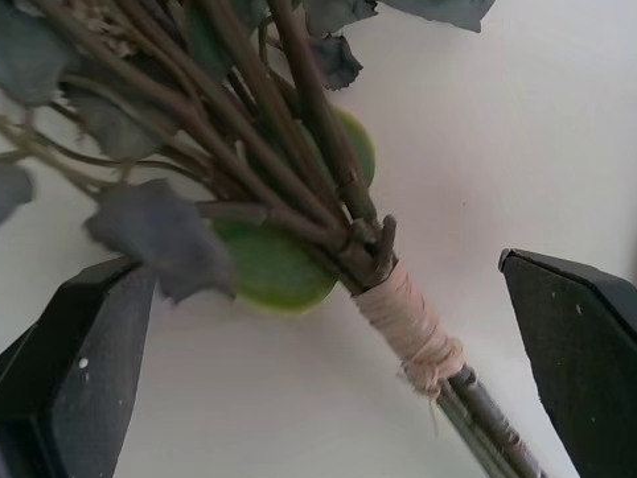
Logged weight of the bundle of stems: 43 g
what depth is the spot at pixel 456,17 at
~5.3 inches
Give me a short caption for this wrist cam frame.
Tied leafy bouquet between gripper fingers
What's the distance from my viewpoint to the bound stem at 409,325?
~4.7 inches
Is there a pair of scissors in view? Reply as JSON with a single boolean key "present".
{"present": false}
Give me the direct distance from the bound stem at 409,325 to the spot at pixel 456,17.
~3.1 inches
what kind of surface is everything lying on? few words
Plain, pale, off-white surface
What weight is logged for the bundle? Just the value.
43 g
